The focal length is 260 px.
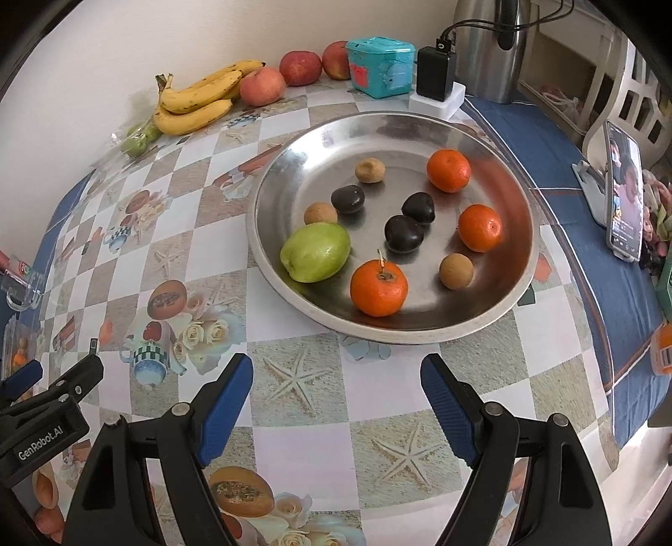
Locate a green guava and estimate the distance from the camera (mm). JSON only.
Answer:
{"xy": [316, 251], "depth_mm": 159}

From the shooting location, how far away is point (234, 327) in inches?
7.22

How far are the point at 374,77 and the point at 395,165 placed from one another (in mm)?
166

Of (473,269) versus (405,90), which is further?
(405,90)

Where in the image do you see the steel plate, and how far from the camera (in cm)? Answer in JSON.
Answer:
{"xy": [290, 159], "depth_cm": 21.5}

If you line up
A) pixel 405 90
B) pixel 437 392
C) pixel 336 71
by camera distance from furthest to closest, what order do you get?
pixel 336 71
pixel 405 90
pixel 437 392

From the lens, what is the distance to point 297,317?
0.181 metres

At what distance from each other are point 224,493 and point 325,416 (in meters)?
0.100

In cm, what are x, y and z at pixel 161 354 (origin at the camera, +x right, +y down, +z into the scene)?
(-14.8, 5.6, 18.0)

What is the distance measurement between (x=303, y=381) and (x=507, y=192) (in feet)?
0.744

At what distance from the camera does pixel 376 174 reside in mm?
205

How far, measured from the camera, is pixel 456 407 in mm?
72

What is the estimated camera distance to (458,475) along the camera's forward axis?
11.9 centimetres

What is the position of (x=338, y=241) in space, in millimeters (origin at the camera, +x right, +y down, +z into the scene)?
(3, -31, 165)

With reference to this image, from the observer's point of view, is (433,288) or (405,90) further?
(405,90)

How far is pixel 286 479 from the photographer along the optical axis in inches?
5.26

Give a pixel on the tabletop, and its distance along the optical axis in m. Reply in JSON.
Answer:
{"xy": [302, 437], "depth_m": 0.147}

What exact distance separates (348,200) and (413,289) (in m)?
0.084

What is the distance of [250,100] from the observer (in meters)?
0.303

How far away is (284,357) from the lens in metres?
0.170
